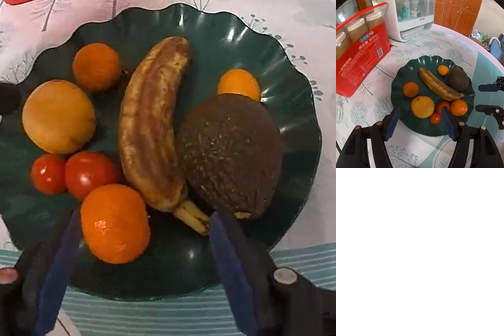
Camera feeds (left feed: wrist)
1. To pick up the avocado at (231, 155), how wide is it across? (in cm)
About 6 centimetres.
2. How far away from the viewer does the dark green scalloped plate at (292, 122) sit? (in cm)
About 19 centimetres.
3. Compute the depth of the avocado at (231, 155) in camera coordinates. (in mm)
About 155 millimetres.
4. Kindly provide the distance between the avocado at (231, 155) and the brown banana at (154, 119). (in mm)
About 56 millimetres.
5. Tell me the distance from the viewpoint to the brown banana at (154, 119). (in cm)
About 19 centimetres.
